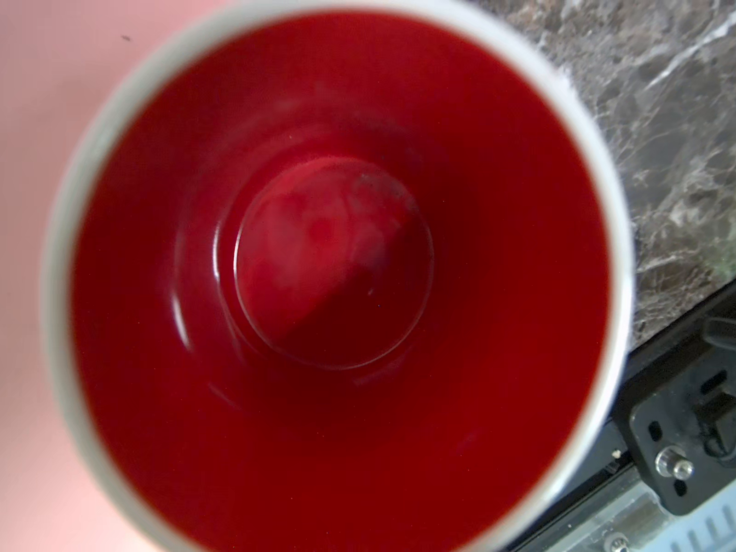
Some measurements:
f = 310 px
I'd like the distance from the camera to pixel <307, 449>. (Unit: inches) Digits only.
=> 3.3
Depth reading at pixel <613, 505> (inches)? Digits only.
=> 6.4
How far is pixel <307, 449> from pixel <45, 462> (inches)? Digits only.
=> 4.5
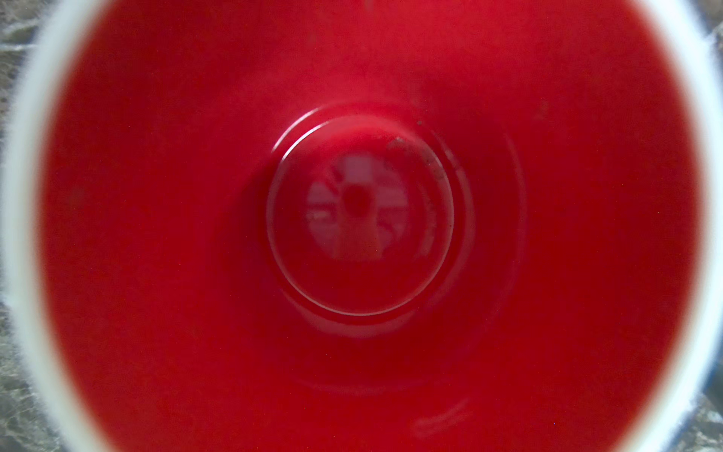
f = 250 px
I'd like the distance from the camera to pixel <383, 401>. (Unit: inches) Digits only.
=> 2.7
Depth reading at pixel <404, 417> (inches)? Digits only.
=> 2.8
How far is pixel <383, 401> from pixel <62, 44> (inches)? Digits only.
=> 3.9
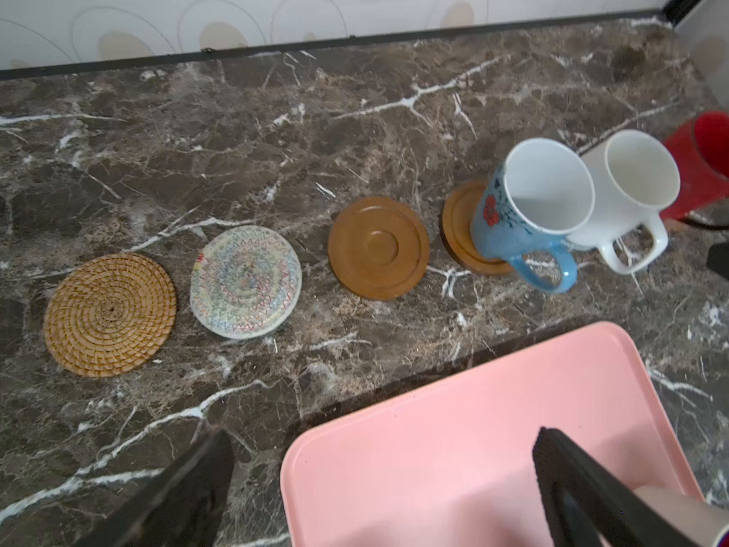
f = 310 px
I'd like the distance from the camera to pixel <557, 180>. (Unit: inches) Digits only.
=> 10.7
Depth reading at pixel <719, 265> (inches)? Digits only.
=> 6.7
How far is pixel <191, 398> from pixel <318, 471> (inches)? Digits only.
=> 5.1
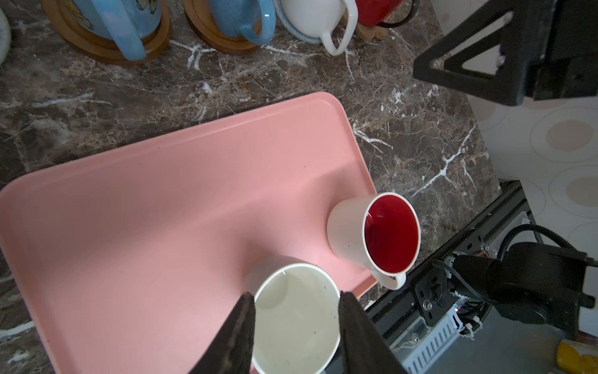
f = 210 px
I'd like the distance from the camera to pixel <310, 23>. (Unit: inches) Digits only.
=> 11.5
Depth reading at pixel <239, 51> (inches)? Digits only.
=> 10.9
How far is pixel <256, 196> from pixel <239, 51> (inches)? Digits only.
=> 7.1
